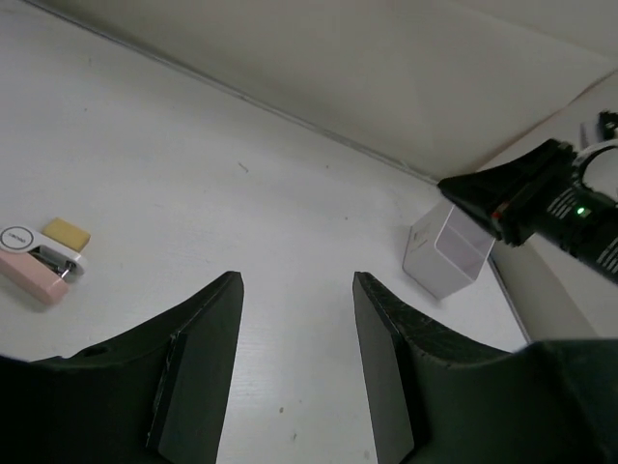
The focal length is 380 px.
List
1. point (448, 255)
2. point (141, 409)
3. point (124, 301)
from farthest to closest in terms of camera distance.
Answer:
1. point (448, 255)
2. point (124, 301)
3. point (141, 409)

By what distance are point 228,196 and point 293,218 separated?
0.098 metres

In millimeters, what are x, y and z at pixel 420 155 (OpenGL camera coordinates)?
(254, 192, -882)

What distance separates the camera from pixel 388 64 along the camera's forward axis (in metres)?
0.670

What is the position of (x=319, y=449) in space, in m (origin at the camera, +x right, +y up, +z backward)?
(0.007, -0.207, -0.366)

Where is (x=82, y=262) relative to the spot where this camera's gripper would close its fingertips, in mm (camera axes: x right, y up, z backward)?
(-188, -5, -167)

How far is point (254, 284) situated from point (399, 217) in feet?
1.238

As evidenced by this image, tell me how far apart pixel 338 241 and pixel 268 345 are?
218 mm

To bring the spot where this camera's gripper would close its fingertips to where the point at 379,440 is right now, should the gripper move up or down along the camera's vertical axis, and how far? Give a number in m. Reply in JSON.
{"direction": "down", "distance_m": 0.037}

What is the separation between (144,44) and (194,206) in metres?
0.325

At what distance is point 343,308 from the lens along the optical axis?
49.5 centimetres

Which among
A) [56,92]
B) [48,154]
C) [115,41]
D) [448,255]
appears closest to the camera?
[48,154]

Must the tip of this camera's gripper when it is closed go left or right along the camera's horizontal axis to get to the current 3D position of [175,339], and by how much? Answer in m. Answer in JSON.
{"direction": "left", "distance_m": 0.024}

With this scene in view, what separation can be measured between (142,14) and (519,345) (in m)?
0.851

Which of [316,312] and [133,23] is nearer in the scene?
[316,312]

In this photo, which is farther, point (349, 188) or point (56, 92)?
point (349, 188)

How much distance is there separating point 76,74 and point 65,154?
13.7 cm

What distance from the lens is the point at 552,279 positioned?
77.6 cm

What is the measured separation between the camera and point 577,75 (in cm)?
75.6

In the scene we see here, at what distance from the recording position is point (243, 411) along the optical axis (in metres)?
0.346

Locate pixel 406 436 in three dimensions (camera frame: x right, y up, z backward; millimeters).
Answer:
(18, -38, -71)

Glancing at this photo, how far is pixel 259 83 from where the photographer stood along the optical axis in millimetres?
666

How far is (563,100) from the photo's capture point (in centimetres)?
80.4

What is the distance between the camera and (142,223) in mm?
394

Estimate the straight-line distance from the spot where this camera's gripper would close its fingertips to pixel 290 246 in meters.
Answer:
0.354

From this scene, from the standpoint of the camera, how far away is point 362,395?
0.434m

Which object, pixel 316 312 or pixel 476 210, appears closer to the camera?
pixel 476 210
